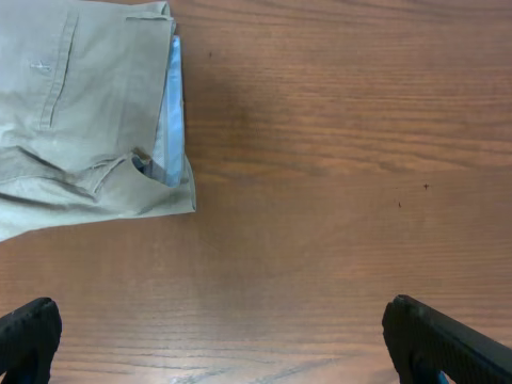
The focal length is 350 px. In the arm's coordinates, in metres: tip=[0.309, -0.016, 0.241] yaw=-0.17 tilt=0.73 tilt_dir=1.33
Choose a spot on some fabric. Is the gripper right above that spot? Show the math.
Fabric: at (20, 139)
Going straight down, the gripper lands at: (206, 296)
Offset right in the picture ≈ -0.189 m
Offset up in the picture ≈ 0.149 m
Picture right, in the arm's axes = (cos(yaw), sin(yaw)) = (cos(-0.17), sin(-0.17)) = (0.986, -0.169)
Picture up, in the arm's axes = (-sin(yaw), cos(yaw)) = (0.169, 0.986)
Move = offset right × picture right + offset up × picture up = -0.189 × (0.986, -0.169) + 0.149 × (0.169, 0.986) = (-0.161, 0.179) m
Target = tip + move = (0.309, -0.016) + (-0.161, 0.179) = (0.148, 0.163) m
Length of the move = √((-0.161)² + 0.179²) = 0.241 m
Lined up (within 0.02 m)? 0.241 ≥ 0.02, so no
